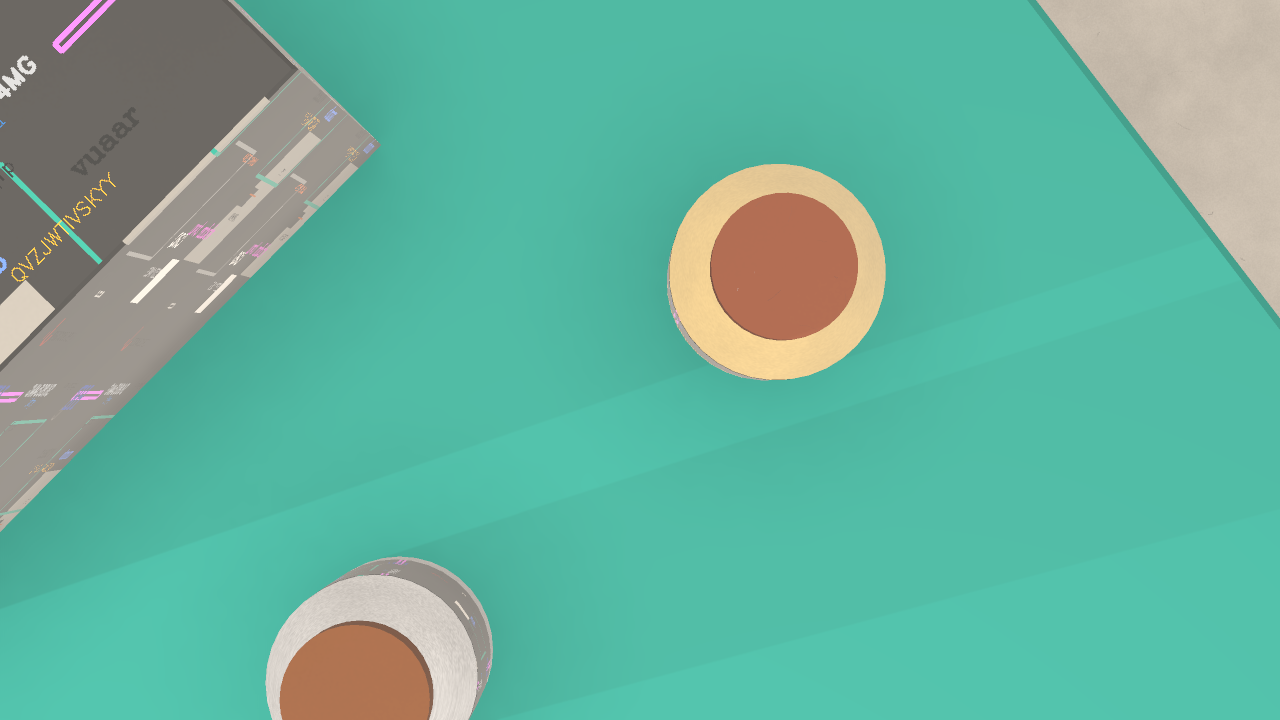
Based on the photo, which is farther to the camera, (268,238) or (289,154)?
(268,238)

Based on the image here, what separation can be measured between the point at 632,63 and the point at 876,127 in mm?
60

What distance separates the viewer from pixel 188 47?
0.63 meters

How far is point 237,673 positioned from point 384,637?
0.458ft

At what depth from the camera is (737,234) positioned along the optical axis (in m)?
0.71

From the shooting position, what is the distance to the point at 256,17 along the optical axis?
829 millimetres

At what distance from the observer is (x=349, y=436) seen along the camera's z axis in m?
0.83

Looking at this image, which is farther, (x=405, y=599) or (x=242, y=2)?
(x=242, y=2)

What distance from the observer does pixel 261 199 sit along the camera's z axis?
2.395 feet

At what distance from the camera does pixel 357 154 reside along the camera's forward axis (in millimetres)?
804

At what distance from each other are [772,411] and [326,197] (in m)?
0.12

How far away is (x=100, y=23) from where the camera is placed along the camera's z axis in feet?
2.06

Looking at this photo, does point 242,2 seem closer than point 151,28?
No

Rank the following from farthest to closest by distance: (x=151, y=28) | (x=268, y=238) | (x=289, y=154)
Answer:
(x=268, y=238) > (x=289, y=154) > (x=151, y=28)

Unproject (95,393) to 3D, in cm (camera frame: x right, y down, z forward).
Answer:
(-11.9, 0.7, 76.4)

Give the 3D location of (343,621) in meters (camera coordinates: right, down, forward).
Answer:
(-0.061, 0.054, 0.717)

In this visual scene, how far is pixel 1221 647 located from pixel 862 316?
14.8cm

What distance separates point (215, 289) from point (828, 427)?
0.490ft

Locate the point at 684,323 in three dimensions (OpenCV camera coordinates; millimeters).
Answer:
(10, -8, 747)

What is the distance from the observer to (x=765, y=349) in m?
0.73

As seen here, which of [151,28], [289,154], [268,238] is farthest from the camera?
[268,238]

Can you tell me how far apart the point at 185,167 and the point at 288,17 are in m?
0.21

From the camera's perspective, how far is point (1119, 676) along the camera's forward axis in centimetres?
82.8
